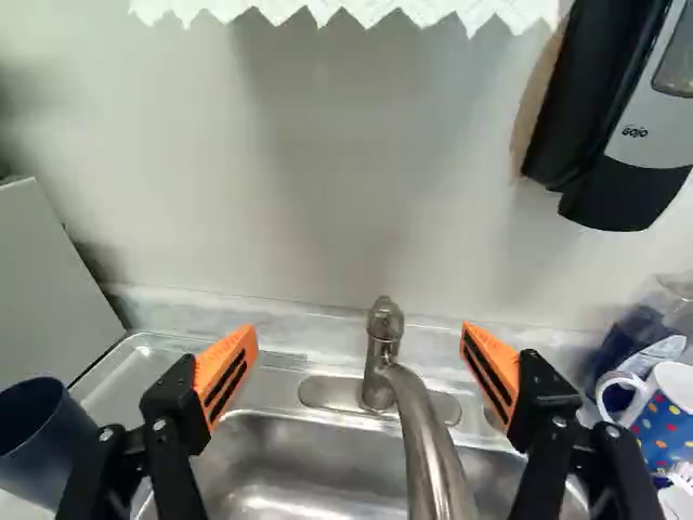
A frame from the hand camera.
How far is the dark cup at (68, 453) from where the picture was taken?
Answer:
around 24.7 cm
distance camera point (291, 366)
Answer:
around 47.0 cm
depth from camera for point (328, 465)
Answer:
around 43.0 cm
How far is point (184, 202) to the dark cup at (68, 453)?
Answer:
around 32.6 cm
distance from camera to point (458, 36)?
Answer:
around 25.4 cm
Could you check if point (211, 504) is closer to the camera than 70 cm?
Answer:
yes
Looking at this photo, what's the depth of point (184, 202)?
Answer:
around 39.6 cm
